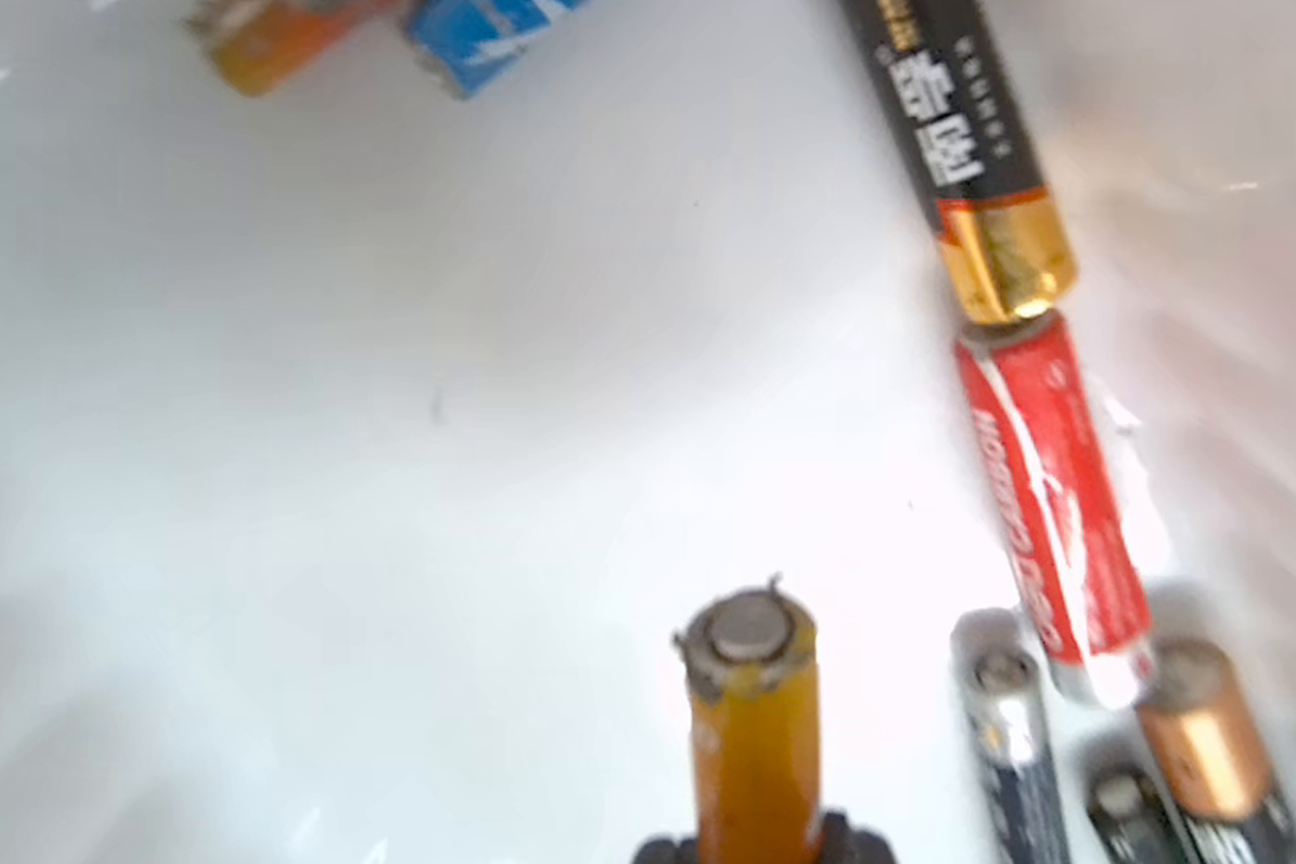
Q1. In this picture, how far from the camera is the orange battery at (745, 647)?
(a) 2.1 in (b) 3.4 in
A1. (b)

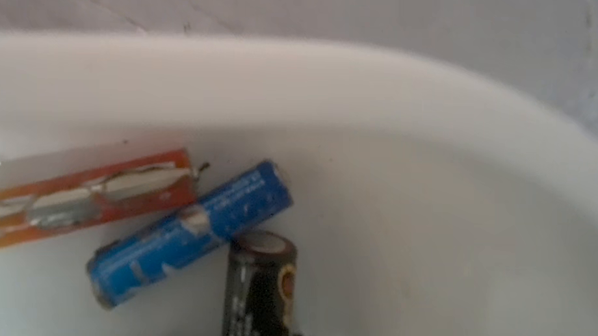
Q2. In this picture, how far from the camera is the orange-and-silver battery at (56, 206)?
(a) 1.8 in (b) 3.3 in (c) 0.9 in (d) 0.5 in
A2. (b)

